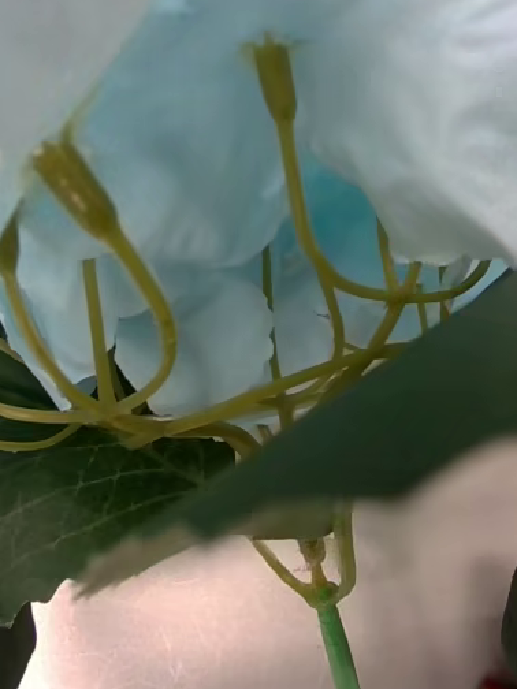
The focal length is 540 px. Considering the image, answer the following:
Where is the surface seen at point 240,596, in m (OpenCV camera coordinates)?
(-0.004, 0.062, 0.135)

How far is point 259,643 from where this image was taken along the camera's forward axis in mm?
136

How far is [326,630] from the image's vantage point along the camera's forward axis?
4.00 inches

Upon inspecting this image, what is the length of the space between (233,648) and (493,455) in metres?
0.081

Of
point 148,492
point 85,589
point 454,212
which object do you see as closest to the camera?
point 454,212

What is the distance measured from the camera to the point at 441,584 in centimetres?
13.8

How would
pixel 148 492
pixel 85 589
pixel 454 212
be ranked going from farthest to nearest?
pixel 85 589 → pixel 148 492 → pixel 454 212

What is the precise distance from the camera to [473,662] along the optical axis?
0.460 feet

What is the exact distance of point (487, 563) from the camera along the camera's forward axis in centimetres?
13.9

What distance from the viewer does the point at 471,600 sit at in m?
0.139

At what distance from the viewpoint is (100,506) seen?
0.292 ft

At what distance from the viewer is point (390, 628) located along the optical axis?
13.8 centimetres

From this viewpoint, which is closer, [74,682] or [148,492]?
[148,492]

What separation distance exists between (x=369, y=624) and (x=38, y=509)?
0.299ft

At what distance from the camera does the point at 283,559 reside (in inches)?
5.26

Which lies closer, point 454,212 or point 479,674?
point 454,212

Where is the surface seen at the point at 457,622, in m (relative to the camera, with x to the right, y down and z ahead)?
(0.051, 0.071, 0.139)

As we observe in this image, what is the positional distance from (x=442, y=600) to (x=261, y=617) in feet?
0.152

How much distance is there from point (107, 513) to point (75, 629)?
0.063m

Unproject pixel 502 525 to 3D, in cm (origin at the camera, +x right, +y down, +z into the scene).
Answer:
(6.3, 4.7, 13.9)

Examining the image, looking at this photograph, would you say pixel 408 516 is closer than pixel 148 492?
No
